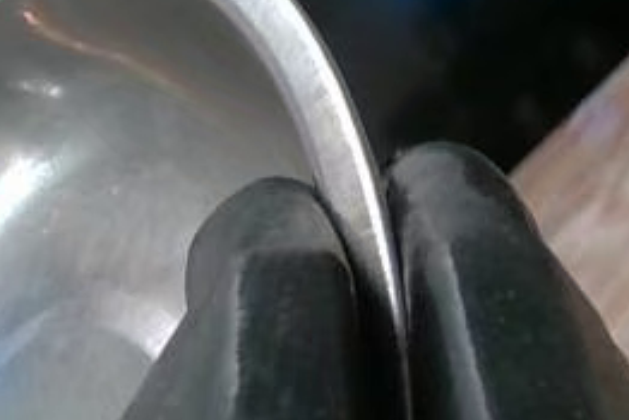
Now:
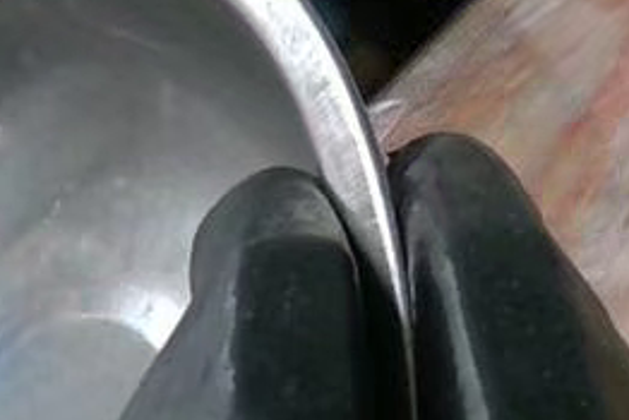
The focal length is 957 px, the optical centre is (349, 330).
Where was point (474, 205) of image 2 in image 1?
on the gripper
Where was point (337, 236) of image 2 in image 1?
on the gripper
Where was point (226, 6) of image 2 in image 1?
on the gripper
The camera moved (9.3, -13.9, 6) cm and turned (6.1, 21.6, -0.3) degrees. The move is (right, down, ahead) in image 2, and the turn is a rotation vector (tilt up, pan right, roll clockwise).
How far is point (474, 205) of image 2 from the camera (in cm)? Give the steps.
In image 1: it moves with the camera, so can't triangulate
Estimated depth ~ 7.7 cm
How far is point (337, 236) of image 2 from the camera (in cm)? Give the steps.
In image 1: it moves with the camera, so can't triangulate
Estimated depth ~ 7.8 cm
